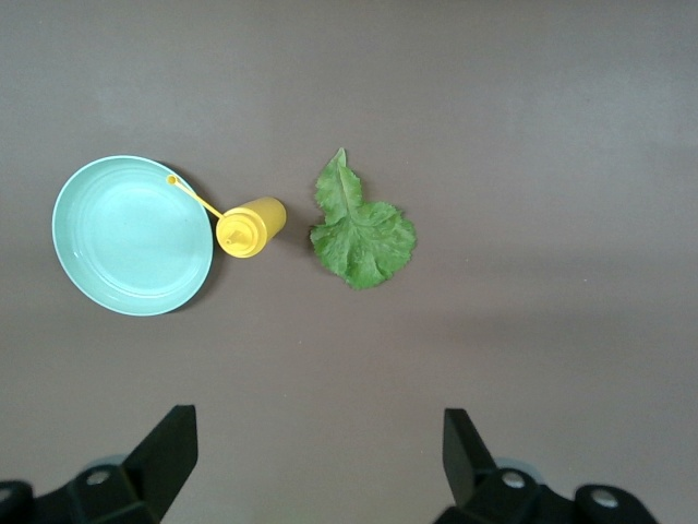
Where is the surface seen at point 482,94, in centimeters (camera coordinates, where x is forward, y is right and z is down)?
(49.3, 15.3, -19.9)

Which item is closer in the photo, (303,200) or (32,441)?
(303,200)

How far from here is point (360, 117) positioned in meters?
0.501

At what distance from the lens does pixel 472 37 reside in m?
0.480

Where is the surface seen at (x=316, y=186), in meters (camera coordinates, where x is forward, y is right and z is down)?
(0.512, -0.042, -0.094)

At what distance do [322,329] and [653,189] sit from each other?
44.9cm

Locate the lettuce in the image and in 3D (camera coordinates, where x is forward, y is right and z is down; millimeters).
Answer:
[360,234], at (521, 11, -36)

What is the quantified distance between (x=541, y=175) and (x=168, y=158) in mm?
456

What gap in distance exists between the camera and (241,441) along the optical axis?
23.63 inches

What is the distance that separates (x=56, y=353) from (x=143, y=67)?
399 mm

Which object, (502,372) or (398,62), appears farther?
(502,372)

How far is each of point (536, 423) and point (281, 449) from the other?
1.180 feet

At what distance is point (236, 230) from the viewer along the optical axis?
1.243 feet

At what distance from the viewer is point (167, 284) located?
1.777 feet

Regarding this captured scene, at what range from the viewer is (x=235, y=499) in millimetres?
622

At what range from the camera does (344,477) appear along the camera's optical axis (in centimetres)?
61.0

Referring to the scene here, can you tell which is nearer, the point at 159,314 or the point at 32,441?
the point at 159,314

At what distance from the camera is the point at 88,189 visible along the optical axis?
0.514 metres
